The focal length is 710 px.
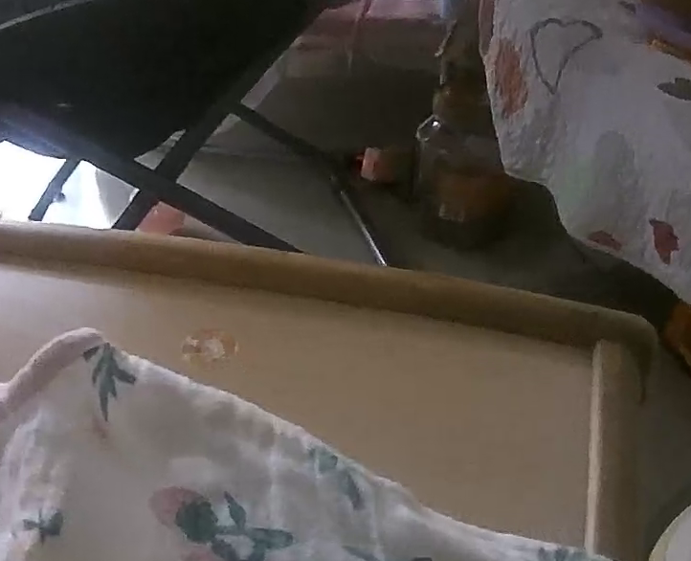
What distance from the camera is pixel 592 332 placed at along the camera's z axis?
0.238m

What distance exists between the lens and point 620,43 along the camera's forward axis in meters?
0.774

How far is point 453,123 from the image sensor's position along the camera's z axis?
110.5 cm

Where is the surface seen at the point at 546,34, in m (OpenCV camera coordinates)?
(0.253, -0.321, 0.853)

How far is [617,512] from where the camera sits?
176 mm

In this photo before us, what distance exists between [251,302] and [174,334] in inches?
1.22

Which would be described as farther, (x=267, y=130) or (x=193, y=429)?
(x=267, y=130)

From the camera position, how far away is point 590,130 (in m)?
0.738

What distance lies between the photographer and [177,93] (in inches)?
28.38

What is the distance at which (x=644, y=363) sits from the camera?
0.233 metres

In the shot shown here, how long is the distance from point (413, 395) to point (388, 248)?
91.6 cm

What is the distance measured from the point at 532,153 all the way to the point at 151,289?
75.0 cm

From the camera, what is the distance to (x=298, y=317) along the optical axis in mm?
252

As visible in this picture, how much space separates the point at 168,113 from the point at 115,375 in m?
0.592

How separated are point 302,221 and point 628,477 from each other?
1.028 meters

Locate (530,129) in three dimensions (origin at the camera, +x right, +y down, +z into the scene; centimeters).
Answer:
(24.1, -20.4, 90.9)

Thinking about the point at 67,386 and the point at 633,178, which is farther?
the point at 633,178

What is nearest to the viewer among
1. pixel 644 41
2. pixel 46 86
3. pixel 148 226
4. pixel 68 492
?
pixel 68 492

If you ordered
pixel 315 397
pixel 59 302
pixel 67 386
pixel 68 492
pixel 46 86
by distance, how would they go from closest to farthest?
pixel 68 492, pixel 67 386, pixel 315 397, pixel 59 302, pixel 46 86

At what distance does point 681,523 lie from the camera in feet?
1.246

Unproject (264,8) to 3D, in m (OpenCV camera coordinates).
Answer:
(-0.078, -0.276, 0.677)

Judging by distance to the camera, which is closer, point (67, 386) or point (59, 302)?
point (67, 386)

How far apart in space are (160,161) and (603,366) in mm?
663
